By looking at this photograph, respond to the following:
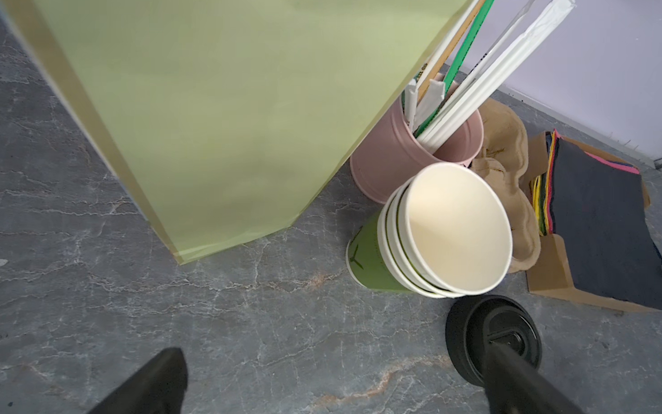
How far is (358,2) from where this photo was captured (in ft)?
0.245

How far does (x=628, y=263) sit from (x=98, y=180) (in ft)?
2.118

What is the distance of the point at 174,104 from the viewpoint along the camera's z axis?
0.080m

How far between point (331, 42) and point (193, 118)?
0.149 ft

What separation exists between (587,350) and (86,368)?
56.4 centimetres

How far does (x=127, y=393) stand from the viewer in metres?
0.074

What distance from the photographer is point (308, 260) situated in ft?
1.046

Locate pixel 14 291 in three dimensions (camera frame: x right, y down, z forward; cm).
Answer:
(-24.3, 6.0, 23.3)

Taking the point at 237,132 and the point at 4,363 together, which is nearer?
the point at 237,132

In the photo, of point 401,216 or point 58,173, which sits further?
point 58,173

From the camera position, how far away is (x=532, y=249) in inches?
13.45

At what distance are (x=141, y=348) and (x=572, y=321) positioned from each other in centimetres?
51.5

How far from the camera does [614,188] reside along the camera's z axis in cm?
45.5

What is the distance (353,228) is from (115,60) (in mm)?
300

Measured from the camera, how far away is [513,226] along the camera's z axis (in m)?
0.362

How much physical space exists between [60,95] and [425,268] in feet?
0.647

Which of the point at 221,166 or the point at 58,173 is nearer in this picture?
the point at 221,166

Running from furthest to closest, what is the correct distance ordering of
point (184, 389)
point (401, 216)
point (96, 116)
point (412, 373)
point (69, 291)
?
1. point (412, 373)
2. point (69, 291)
3. point (401, 216)
4. point (184, 389)
5. point (96, 116)

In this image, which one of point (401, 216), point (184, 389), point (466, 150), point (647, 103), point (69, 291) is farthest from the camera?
point (647, 103)

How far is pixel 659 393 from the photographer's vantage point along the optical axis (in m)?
0.443

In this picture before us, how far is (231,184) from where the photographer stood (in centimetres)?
14.8

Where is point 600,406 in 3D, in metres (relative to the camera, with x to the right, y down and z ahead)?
(0.341, 0.236, 0.398)

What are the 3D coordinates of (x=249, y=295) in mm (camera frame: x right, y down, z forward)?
(-77, 78, 290)
